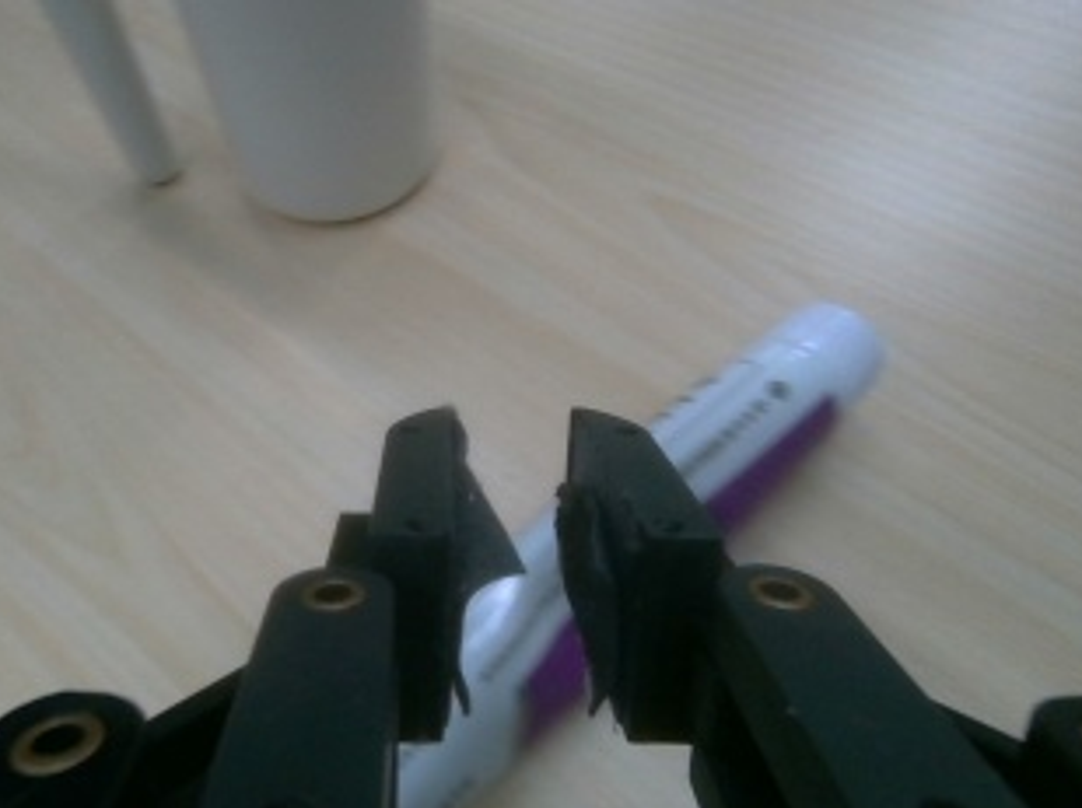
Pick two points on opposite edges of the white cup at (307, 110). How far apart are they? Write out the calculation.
Real size ≈ 6.5 cm
Edges: (218, 110), (432, 110)
Size in pixels = 432 - 218 = 214 px
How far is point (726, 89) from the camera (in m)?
0.28
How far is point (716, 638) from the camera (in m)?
0.07
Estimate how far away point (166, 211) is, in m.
0.27
